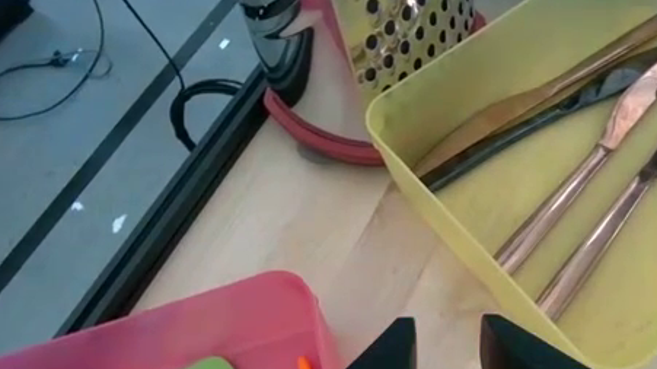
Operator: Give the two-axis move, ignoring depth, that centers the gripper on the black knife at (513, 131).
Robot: right by 6.4 centimetres, up by 2.2 centimetres
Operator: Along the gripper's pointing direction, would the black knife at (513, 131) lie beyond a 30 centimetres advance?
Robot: no
